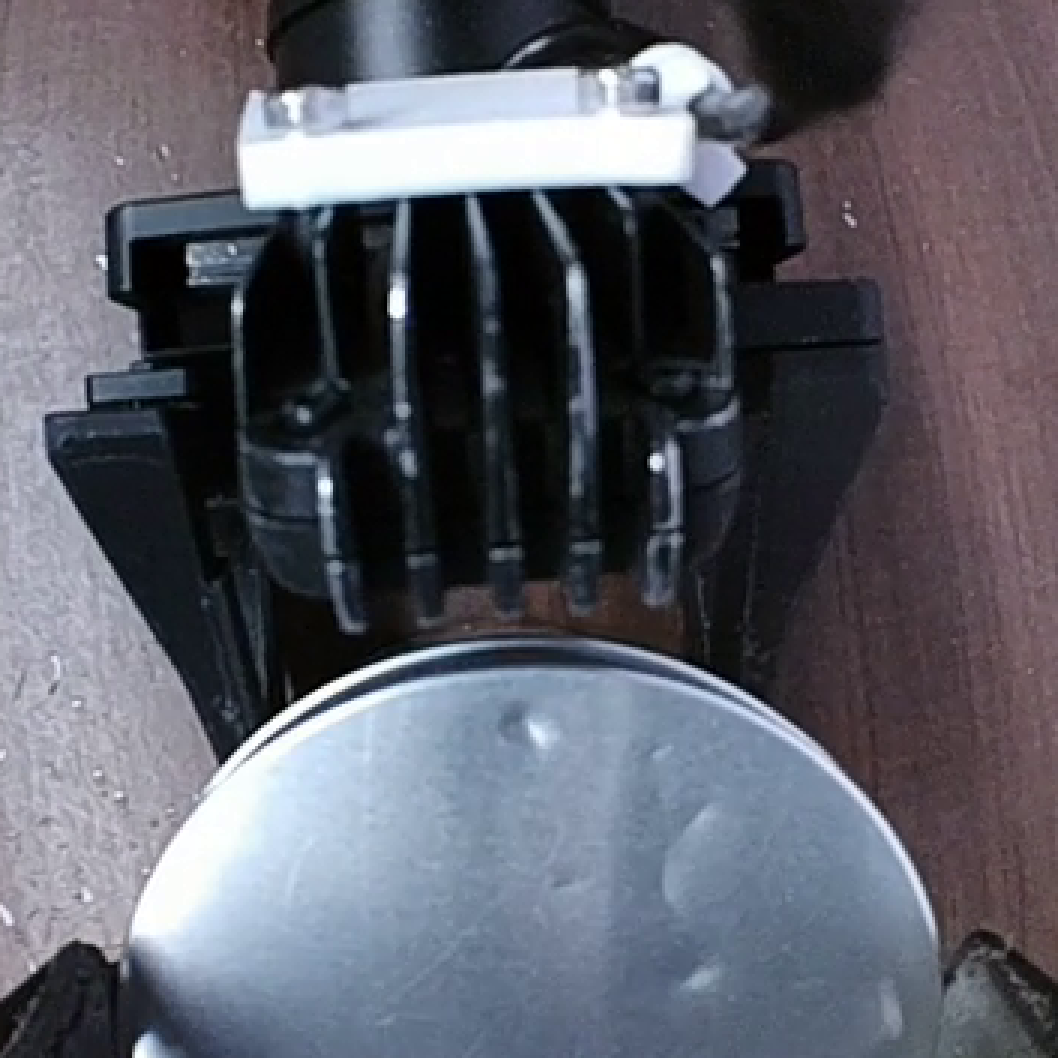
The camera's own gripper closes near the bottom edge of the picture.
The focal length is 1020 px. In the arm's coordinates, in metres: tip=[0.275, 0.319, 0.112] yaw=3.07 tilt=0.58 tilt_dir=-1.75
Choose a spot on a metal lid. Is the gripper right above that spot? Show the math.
Metal lid: pixel (523, 915)
Where the gripper would land: (532, 1011)
Gap right in the image ≈ -0.001 m
Gap up in the image ≈ 0.013 m
Image right, in the arm's axes = (cos(yaw), sin(yaw)) = (cos(3.07), sin(3.07)) = (-0.997, 0.072)
Image up, in the arm's axes = (-sin(yaw), cos(yaw)) = (-0.072, -0.997)
Move = gap right · image right + gap up · image up = -0.001 · (-0.997, 0.072) + 0.013 · (-0.072, -0.997) = (0.000, -0.013) m
Target = tip + move = (0.275, 0.319) + (0.000, -0.013) = (0.275, 0.306) m
Distance to move = √(0.000² + (-0.013)²) = 0.013 m
Lined up (within 0.02 m)? 0.013 < 0.02, so yes
